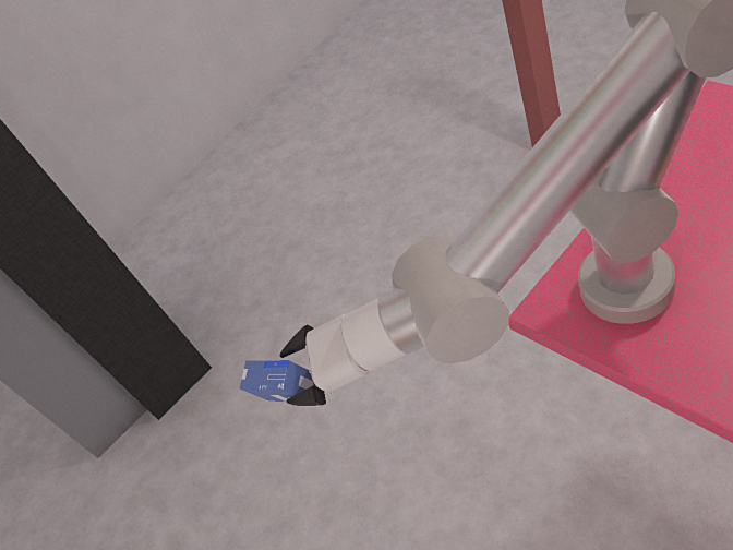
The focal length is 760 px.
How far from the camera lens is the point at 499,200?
2.672 ft

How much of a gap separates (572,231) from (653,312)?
1437mm

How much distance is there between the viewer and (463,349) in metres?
0.839

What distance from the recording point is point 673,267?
40.15 inches

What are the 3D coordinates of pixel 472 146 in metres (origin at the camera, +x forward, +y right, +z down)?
(2.828, 0.401, -0.483)

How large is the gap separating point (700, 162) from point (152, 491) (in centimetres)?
180.7

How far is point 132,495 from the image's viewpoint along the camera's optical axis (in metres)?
2.296

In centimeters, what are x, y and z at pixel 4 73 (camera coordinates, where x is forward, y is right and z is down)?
(261.7, -121.1, -67.6)

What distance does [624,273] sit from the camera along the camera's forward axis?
983 millimetres

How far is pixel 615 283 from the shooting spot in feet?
3.298

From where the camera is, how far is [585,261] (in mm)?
1073

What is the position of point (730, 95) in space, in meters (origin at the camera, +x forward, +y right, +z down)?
(1.243, 0.614, -0.303)

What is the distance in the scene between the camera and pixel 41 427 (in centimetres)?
260.2

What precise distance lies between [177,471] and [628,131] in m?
1.885

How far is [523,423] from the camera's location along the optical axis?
2026 millimetres

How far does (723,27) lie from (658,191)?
0.207 meters
